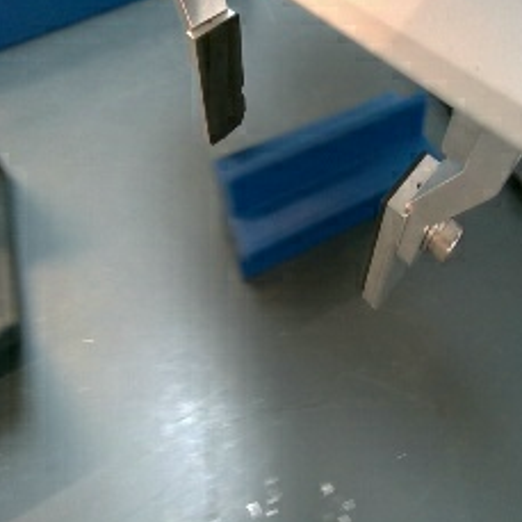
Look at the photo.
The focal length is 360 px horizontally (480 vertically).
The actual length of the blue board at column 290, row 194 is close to 10.1 cm.
